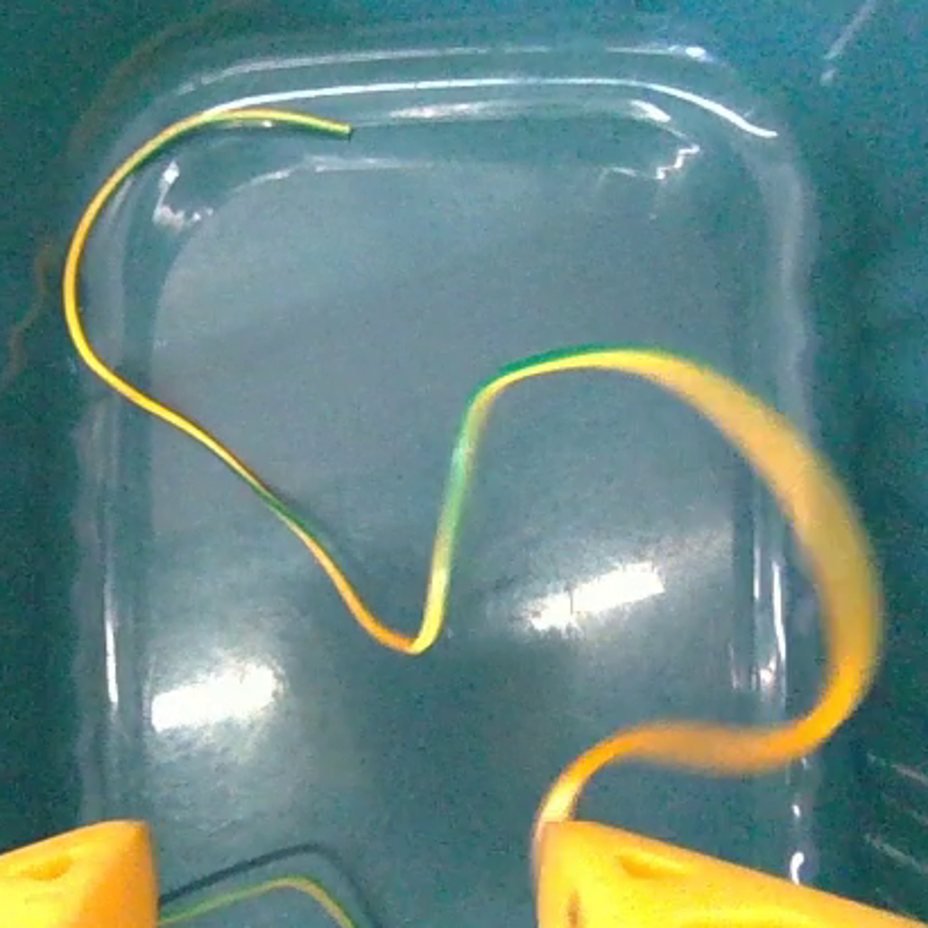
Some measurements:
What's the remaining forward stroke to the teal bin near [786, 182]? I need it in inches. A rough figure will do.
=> 4
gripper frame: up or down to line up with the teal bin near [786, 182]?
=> up
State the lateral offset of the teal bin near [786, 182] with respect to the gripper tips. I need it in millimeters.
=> right 78
